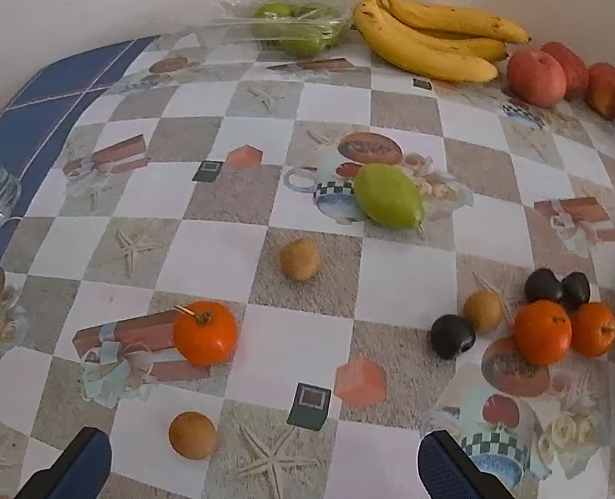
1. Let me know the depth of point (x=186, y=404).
Roughly 193 millimeters
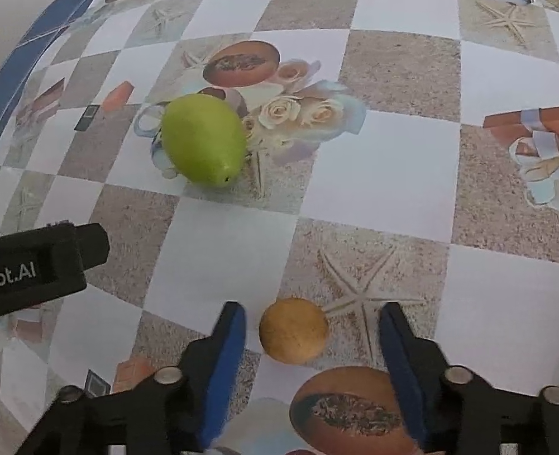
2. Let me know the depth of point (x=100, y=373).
Roughly 154 millimeters
